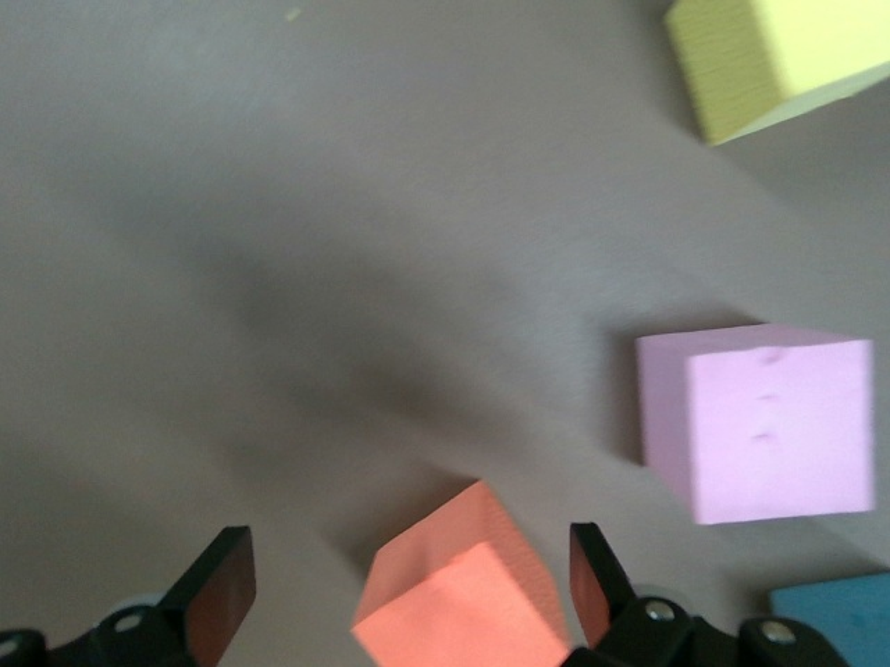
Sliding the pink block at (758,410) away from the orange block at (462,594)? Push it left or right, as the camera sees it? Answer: right
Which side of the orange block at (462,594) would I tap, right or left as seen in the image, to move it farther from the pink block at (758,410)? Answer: right
